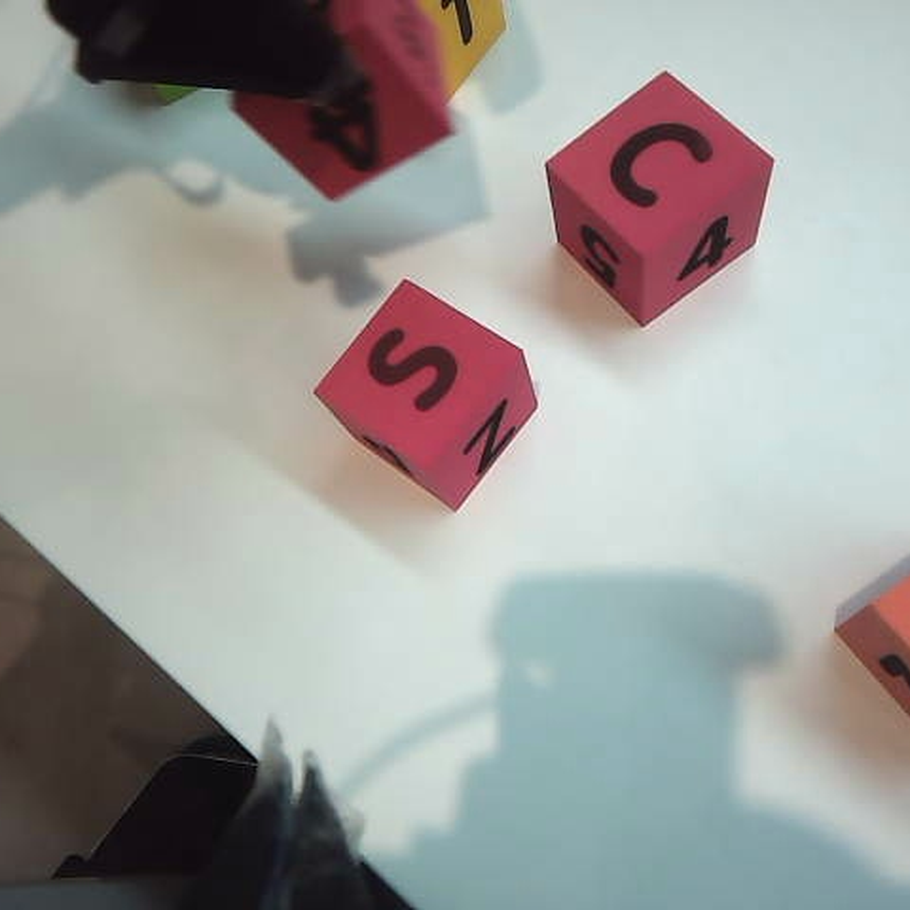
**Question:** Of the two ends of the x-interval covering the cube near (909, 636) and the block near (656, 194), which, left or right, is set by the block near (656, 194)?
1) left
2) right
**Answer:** 1) left

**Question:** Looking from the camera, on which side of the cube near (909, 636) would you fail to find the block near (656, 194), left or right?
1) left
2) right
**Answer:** 2) right

